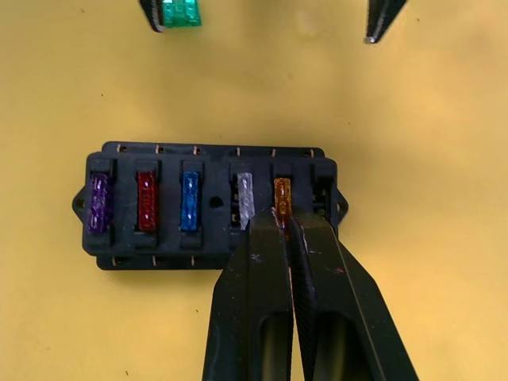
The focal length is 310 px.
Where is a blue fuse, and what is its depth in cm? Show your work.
Location: (191, 178)
Edges: (188, 230), (191, 172)
Span in pixels = √((191 − 188)² + (230 − 172)²) = 58 px
True span ≈ 2.0 cm
Distance = focal length × true span ÷ span in pixels = 310 × 2.0 ÷ 58 = 10.7 cm
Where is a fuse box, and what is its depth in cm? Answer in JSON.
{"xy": [159, 206], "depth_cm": 10.9}
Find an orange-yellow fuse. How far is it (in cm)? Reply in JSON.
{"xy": [282, 184], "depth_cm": 10.5}
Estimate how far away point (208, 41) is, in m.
0.142
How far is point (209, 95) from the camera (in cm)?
13.9
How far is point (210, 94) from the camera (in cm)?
14.0
